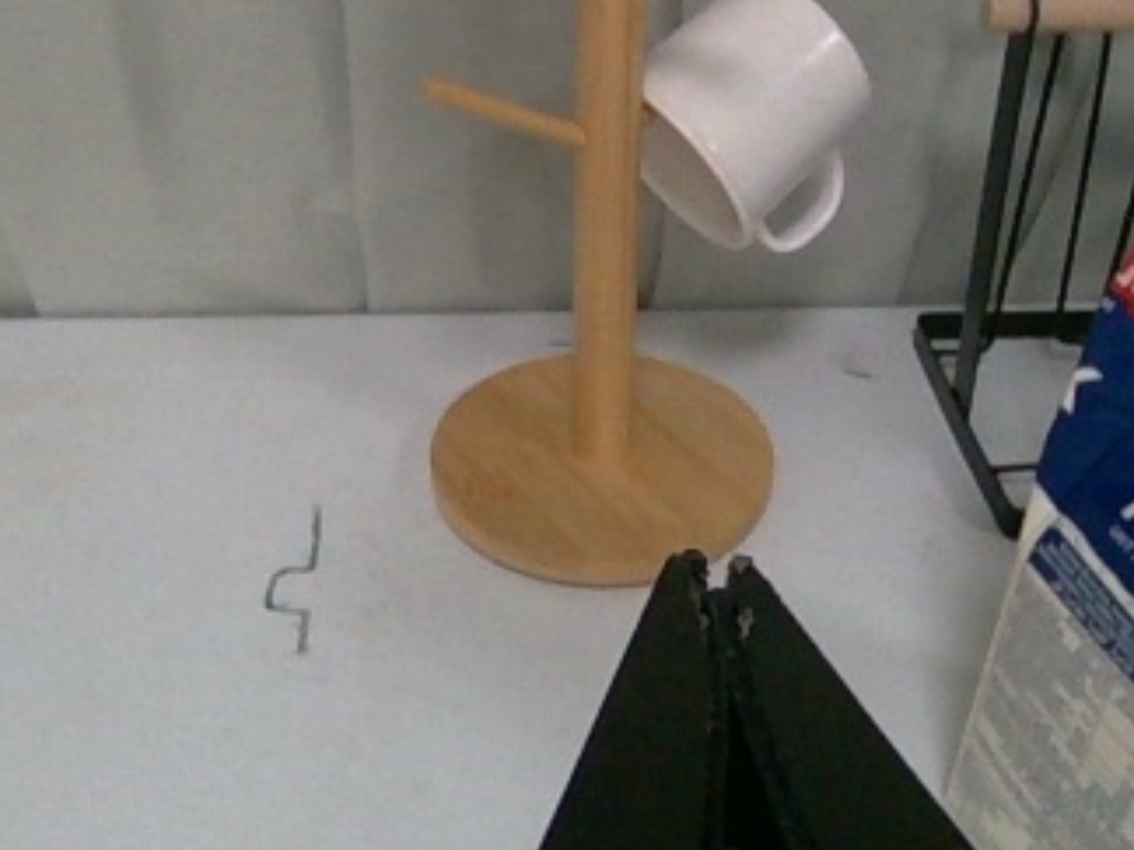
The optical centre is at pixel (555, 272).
Operator: In millimetres, what is the displacement from the camera's optical center to the cup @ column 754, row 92? Use the axes x right, y up, z backward.
Robot: (63, 58, -444)
